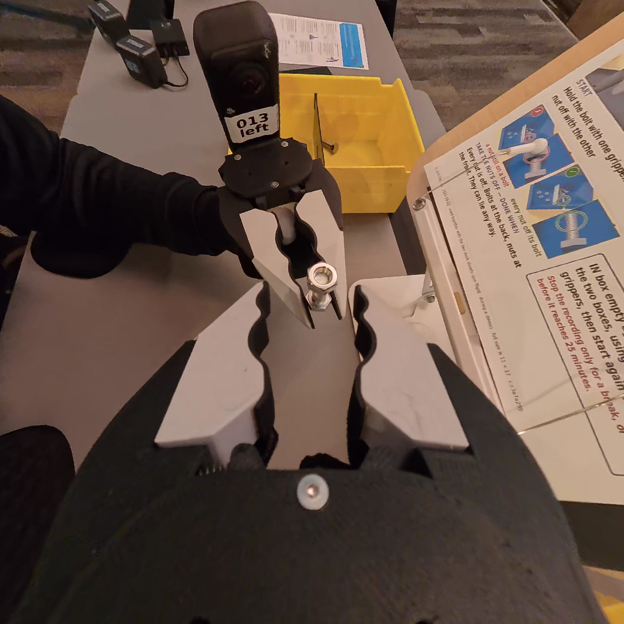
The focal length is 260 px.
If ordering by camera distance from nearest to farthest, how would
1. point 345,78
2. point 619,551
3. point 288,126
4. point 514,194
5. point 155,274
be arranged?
point 619,551, point 514,194, point 155,274, point 345,78, point 288,126

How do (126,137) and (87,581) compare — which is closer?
(87,581)

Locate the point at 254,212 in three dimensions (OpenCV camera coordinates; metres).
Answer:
(-0.043, -0.076, 0.199)

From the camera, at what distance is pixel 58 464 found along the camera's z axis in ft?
0.940

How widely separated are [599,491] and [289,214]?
0.877 ft

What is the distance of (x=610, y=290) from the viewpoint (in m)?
0.162

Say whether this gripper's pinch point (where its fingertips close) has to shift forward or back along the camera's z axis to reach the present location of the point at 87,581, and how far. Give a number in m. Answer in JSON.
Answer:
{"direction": "back", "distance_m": 0.113}

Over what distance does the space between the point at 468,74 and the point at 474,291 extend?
2594mm

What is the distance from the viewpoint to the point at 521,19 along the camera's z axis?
2.245 metres

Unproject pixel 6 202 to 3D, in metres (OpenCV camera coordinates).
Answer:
(-0.354, -0.126, 0.303)

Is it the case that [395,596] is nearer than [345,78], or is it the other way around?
[395,596]

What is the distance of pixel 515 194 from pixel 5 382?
0.581 metres

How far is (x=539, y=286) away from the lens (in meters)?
0.184

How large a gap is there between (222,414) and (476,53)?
3.058 metres

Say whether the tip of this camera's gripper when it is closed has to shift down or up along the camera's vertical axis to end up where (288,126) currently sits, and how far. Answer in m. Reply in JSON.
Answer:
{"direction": "up", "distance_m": 0.336}

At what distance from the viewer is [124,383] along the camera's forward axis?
0.332 metres

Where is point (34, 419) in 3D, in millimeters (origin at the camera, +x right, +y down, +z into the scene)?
(-329, 127, 311)

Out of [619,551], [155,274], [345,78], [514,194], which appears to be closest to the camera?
[619,551]

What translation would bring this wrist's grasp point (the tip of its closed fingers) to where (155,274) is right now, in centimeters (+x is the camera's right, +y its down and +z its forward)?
(-23.6, -4.2, 24.0)

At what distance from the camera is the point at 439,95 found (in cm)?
177.4

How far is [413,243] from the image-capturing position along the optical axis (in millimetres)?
445

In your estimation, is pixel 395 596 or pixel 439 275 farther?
pixel 439 275

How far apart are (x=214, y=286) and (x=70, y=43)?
2.611m

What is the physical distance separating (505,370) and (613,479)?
71 millimetres

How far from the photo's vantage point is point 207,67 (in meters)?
0.145

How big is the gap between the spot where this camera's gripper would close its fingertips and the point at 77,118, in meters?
0.683

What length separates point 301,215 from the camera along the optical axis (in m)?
0.198
